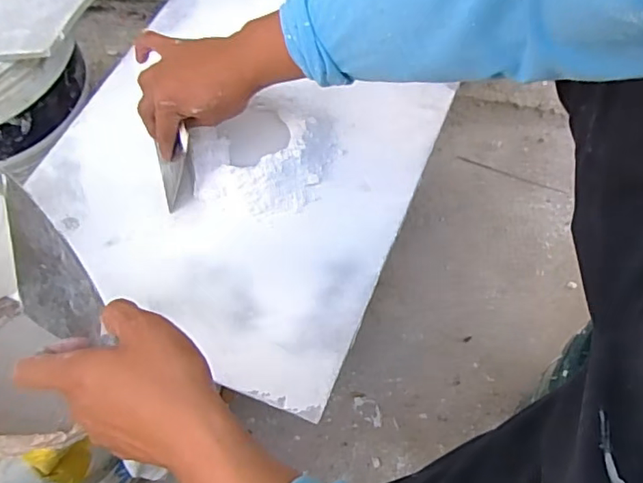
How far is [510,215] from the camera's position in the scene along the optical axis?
97.5cm

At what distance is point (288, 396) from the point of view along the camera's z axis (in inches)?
19.98

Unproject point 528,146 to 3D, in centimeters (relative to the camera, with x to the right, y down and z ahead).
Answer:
(41.1, -18.6, 104.1)

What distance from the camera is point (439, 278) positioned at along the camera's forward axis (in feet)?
3.009

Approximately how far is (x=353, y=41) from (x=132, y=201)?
0.329 m

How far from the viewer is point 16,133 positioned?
2.414 ft

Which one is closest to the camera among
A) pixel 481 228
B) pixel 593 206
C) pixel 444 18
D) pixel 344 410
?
pixel 444 18

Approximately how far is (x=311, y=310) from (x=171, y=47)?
0.291 m

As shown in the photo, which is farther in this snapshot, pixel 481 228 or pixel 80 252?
pixel 481 228

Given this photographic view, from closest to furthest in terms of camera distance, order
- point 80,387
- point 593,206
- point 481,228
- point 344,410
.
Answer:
1. point 80,387
2. point 593,206
3. point 344,410
4. point 481,228

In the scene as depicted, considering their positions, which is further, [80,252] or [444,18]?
[80,252]

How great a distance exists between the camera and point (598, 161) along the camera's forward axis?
0.511m

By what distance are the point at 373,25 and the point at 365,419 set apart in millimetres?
599

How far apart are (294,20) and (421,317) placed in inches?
22.32

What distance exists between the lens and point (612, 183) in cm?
48.7

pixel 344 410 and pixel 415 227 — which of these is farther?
pixel 415 227

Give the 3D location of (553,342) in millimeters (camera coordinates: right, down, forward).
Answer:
(391, 170, 858)

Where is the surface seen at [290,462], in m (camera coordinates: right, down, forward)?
(-0.047, 0.337, 0.795)

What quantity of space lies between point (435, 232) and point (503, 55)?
59.4 centimetres

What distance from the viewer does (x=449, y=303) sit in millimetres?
895

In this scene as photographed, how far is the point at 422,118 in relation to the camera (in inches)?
25.90

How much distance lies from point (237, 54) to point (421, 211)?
556 millimetres

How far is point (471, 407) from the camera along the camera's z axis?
2.652 ft
